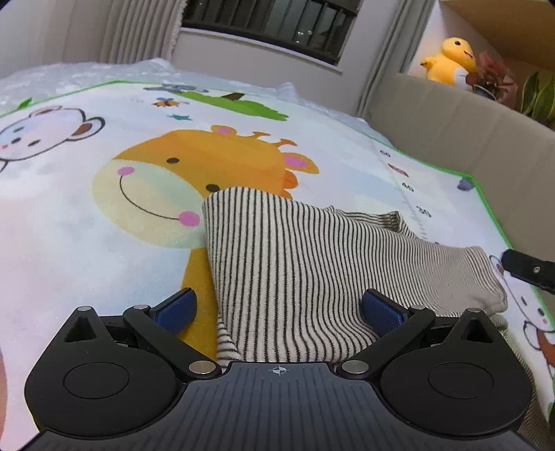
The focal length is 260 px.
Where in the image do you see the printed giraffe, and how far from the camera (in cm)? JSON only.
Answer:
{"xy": [194, 167], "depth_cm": 25.7}

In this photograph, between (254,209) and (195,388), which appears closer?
(195,388)

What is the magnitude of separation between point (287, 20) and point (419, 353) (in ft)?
7.50

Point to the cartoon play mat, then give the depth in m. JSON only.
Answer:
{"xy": [87, 226], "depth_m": 0.151}

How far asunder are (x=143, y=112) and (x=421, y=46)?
1.31 m

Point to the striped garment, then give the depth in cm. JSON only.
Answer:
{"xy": [295, 264], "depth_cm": 15.1}

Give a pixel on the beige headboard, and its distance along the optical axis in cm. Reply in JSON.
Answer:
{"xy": [451, 128], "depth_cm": 64.6}

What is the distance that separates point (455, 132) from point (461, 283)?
0.67 metres

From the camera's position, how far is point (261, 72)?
5.674 feet

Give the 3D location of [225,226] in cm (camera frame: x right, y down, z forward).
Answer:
(-3.2, -0.2, 15.6)

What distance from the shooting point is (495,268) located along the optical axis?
0.33 metres

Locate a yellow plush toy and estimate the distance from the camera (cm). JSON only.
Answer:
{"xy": [447, 61], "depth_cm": 80.8}

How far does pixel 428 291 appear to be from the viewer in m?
0.18

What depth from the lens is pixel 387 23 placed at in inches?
55.77

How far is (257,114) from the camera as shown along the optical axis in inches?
20.46

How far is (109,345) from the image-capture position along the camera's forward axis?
60 mm

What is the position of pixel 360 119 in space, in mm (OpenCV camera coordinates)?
(379, -510, 1094)

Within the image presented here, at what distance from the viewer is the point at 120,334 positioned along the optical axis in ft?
0.25

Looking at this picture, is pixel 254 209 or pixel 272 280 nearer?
pixel 272 280

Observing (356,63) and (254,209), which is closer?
(254,209)

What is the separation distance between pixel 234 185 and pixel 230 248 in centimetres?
12.0

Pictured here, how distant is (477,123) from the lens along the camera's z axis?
0.54 metres
